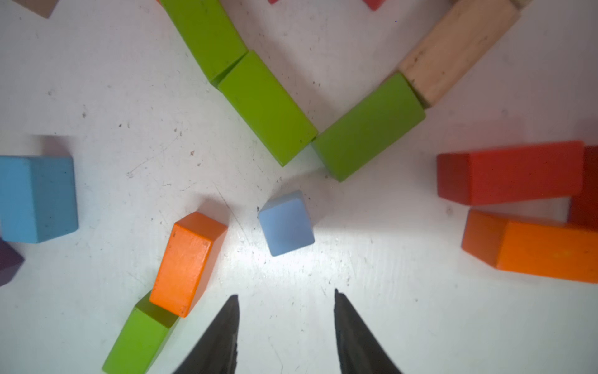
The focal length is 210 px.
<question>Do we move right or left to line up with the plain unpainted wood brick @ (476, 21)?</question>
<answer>I'd say right.</answer>
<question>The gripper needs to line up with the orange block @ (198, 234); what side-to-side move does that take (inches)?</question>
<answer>Estimate: 2.4 in to the left.</answer>
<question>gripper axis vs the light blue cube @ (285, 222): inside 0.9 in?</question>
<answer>Yes.</answer>
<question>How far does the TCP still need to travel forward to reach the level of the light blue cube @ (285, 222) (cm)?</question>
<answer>Still 4.9 cm.</answer>
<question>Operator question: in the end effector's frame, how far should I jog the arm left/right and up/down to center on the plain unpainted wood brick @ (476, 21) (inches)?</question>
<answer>Move the gripper 4.0 in to the right and 4.4 in up.</answer>
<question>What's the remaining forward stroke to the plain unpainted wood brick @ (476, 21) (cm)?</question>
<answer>Roughly 7.8 cm.</answer>
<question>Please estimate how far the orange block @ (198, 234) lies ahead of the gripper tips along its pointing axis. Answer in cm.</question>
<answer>Roughly 4.8 cm.</answer>
